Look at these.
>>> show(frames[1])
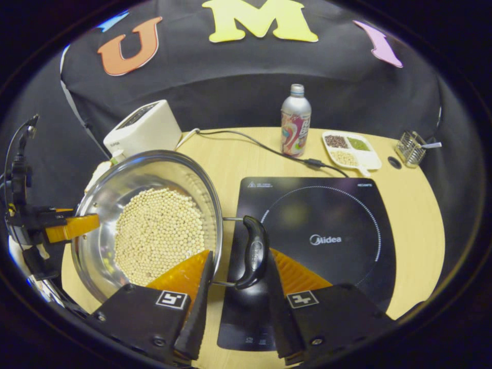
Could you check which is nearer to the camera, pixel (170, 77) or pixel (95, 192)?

pixel (95, 192)

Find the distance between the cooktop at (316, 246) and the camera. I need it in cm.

20.9

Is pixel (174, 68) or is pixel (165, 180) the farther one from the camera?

pixel (174, 68)

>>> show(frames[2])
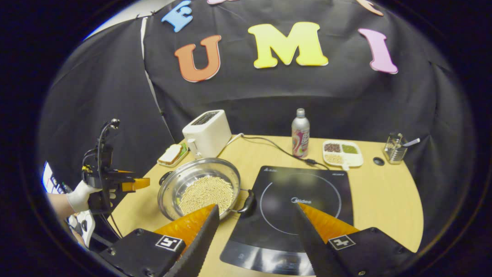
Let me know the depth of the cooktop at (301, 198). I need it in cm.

31.8

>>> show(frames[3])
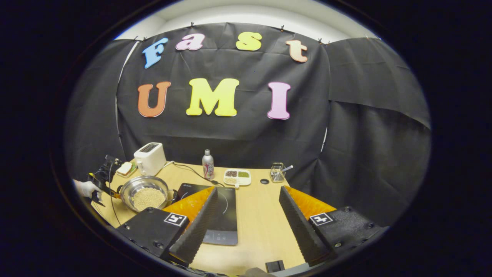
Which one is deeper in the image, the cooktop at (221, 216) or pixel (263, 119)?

pixel (263, 119)

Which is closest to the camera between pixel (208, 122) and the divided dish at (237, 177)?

divided dish at (237, 177)

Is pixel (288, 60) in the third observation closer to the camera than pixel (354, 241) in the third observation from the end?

No

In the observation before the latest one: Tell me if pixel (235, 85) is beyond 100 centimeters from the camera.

No

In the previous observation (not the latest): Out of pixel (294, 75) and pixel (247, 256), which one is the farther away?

pixel (294, 75)

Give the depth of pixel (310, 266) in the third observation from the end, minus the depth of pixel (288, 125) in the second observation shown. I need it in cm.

-56.4

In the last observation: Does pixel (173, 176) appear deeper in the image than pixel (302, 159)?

No

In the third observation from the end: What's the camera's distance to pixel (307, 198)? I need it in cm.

26.5

